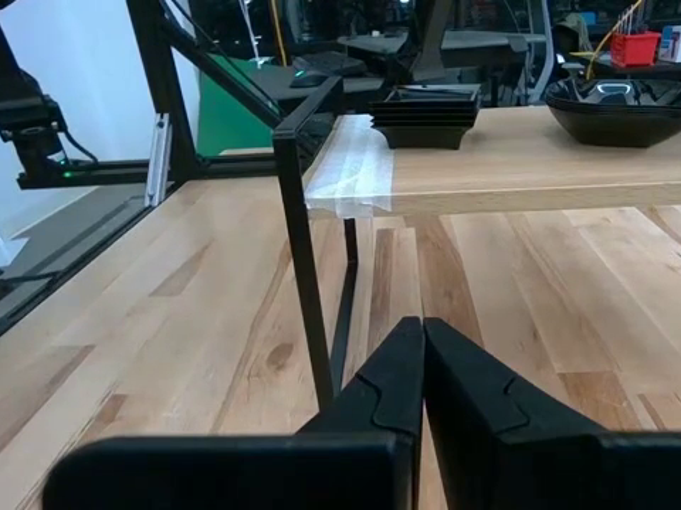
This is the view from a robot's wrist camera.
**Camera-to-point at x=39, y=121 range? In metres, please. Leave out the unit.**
0.696

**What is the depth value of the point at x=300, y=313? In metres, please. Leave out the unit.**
0.405

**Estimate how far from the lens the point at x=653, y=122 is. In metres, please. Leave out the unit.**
0.224

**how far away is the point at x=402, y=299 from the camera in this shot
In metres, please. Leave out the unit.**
0.407

